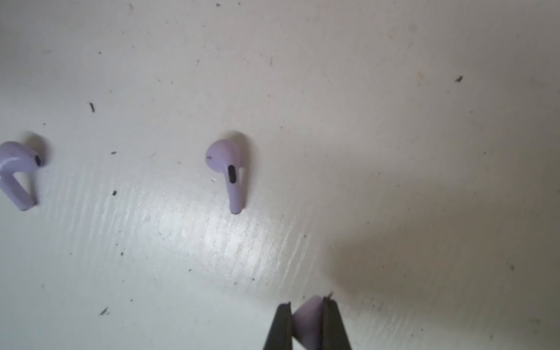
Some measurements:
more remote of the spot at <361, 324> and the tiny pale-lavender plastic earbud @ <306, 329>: spot at <361, 324>
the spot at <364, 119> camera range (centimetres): 11.3
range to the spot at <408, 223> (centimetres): 11.4
